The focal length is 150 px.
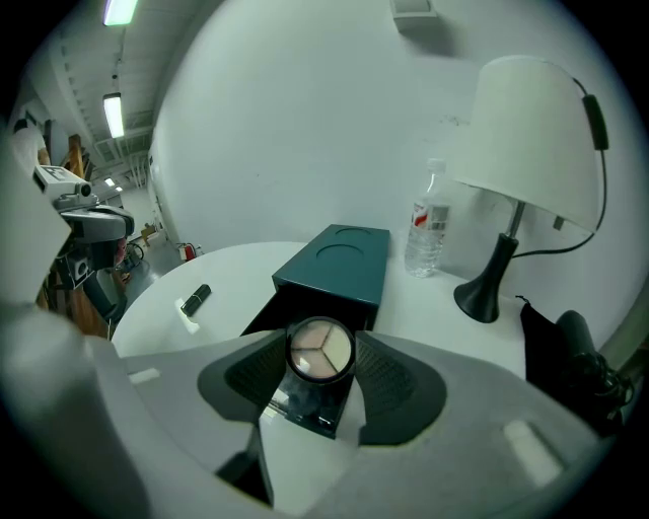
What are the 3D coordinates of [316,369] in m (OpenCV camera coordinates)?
(-0.002, 0.084, 0.096)

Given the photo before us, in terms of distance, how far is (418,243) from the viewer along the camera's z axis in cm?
26.2

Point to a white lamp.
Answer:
(526, 133)

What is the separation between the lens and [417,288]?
0.26 meters

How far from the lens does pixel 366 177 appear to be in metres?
0.31

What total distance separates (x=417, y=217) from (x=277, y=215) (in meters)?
0.43

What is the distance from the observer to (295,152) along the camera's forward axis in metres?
0.37

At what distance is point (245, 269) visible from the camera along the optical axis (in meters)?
0.36

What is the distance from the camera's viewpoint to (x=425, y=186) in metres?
0.25

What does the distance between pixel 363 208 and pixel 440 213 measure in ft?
0.56

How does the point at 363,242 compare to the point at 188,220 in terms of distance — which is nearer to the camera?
the point at 363,242

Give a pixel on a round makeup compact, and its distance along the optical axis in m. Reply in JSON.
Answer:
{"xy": [320, 349], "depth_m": 0.106}

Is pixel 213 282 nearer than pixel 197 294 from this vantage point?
No

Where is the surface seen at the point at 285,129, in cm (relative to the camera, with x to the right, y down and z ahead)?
(-9.7, -35.2, 35.2)

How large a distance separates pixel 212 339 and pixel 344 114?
50.1cm

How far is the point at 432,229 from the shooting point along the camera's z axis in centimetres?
23.0

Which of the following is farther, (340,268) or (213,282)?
(213,282)

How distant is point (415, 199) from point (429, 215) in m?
0.07

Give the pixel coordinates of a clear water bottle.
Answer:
[429, 234]

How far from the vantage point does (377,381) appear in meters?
0.07
